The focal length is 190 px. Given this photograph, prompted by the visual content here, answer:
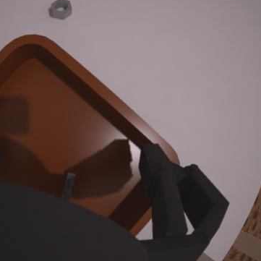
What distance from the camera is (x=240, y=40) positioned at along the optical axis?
19.6cm

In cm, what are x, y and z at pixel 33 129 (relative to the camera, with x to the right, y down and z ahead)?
(-6.8, 0.0, 12.1)

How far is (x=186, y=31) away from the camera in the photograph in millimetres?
168

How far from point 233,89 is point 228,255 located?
1.844m

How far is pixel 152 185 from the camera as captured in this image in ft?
0.301

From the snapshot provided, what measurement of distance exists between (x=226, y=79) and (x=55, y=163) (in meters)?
0.184

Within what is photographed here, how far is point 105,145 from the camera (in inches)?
5.38

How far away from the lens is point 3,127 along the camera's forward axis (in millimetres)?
113

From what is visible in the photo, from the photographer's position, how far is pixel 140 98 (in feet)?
0.490

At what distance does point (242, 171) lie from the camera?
0.614ft

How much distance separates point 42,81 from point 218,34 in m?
0.191

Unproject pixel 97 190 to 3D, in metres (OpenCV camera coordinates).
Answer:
(-0.024, 0.045, 0.134)

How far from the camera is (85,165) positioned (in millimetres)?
132

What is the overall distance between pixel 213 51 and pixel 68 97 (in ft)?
0.510

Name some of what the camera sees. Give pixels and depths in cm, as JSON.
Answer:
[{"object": "tray", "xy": [55, 130], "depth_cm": 12.6}, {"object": "nut", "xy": [59, 5], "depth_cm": 12.6}]
